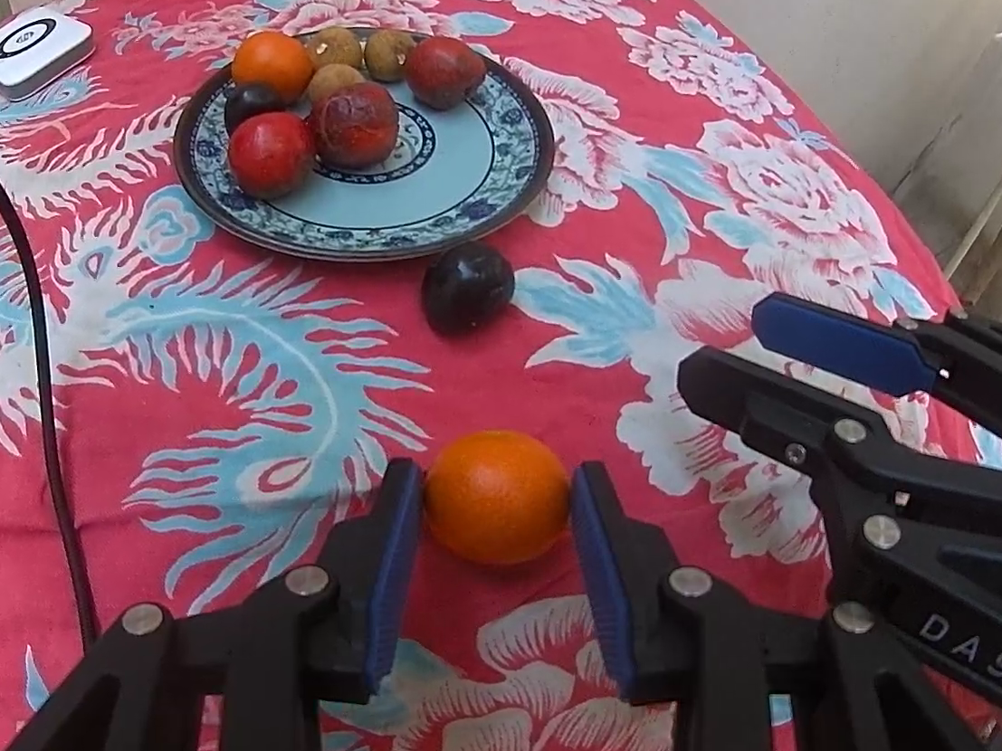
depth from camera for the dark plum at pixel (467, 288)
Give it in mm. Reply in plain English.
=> From the lens, the dark plum at pixel (467, 288) is about 156 millimeters away.
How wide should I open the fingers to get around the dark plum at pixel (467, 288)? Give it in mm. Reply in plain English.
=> Measured across, the dark plum at pixel (467, 288) comes to 29 millimeters.
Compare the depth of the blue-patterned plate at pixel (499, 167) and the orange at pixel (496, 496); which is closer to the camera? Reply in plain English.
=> Checking the blue-patterned plate at pixel (499, 167) against the orange at pixel (496, 496), the one with less depth is the orange.
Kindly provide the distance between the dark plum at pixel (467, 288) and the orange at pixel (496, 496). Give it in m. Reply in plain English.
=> Measured in 3D, the distance from the dark plum at pixel (467, 288) to the orange at pixel (496, 496) is 0.06 meters.
